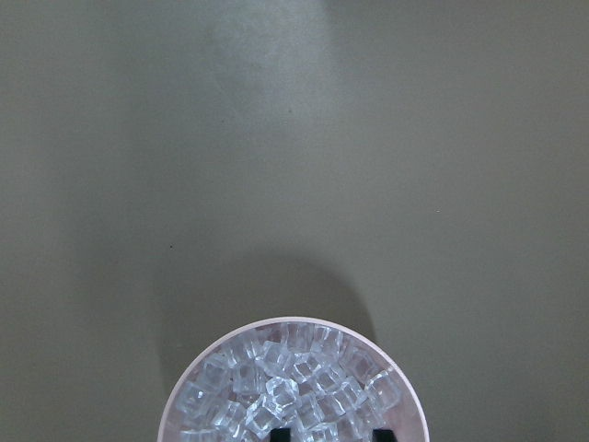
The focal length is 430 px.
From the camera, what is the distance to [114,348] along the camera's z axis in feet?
1.326

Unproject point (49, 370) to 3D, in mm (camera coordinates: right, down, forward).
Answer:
(-234, 143, 403)

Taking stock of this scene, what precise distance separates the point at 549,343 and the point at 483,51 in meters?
0.290

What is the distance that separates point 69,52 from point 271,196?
241 mm

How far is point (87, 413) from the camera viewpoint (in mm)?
402

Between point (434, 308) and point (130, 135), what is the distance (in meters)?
0.336

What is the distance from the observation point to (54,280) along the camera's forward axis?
1.331 ft

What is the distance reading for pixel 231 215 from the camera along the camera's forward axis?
0.408 metres

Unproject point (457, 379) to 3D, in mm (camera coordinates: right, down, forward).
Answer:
(154, 153, 405)

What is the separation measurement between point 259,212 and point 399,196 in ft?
0.444

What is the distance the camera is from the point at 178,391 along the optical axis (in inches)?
12.22

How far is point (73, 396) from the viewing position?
40.3 centimetres

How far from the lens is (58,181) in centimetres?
40.8

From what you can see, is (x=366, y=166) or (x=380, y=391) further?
(x=366, y=166)

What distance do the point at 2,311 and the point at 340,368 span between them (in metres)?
0.323

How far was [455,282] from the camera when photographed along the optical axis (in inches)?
16.05

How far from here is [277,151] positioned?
41.0 centimetres

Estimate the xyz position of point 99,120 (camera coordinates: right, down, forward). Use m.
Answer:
(-0.189, -0.096, 0.410)

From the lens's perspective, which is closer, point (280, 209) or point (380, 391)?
point (380, 391)

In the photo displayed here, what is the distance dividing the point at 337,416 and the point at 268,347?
83 mm
